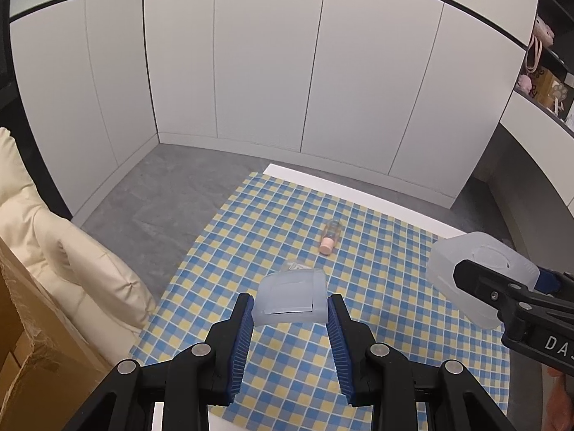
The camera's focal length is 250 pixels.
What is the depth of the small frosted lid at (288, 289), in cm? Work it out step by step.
Physical size ~ 3.0 cm
Opposite edges: (288, 268), (290, 323)
Size in the image = sqrt((290 - 288)**2 + (323 - 268)**2) = 55 px
Depth = focal length * physical size / size in the image = 250 * 3.0 / 55 = 13.6 cm
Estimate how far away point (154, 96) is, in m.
1.132
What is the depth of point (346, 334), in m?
0.084
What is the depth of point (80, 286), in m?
0.342
